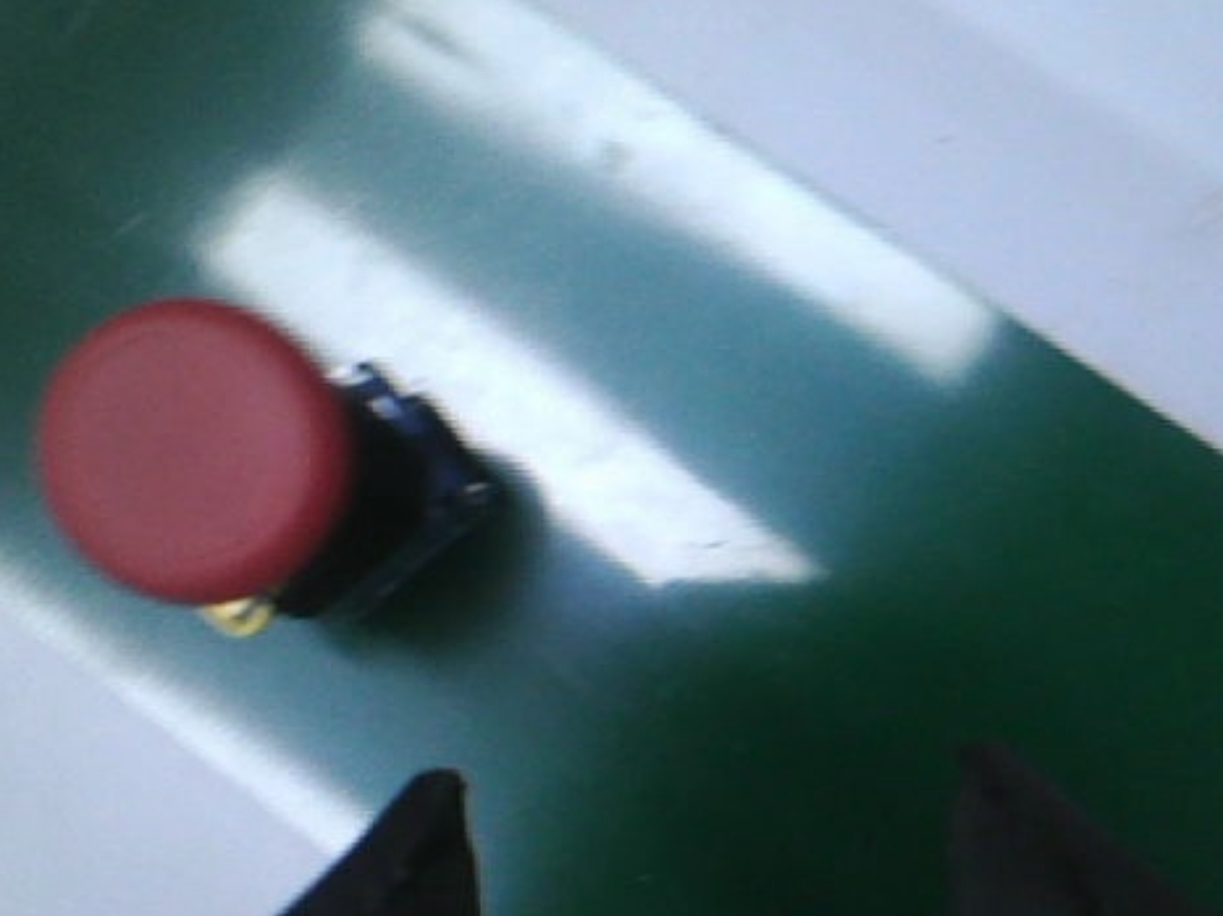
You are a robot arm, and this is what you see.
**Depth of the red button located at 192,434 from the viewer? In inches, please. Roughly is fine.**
Approximately 5 in.

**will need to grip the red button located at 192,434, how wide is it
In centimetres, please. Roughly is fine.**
Approximately 3 cm.

